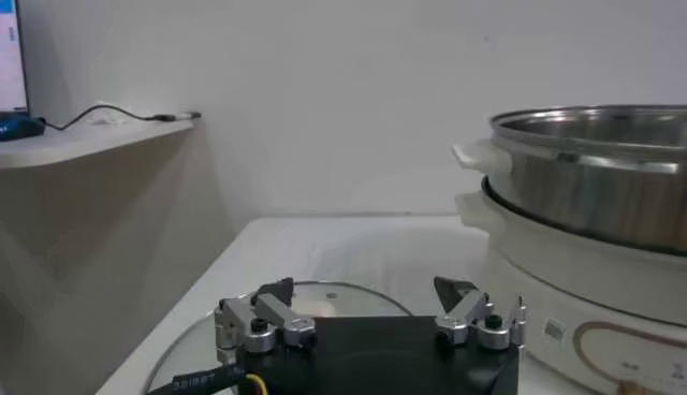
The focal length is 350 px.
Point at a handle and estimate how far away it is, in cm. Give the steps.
Position in the image: (480, 157)
Opposite edges: (455, 157), (510, 157)
Span in the image = 510 - 455 = 55 px
Physical span ≈ 4.9 cm
Depth = focal length * physical span / span in the image = 350 * 4.9 / 55 = 31.2 cm
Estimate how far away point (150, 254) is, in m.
0.811
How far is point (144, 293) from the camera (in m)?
0.849
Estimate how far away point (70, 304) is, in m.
0.880
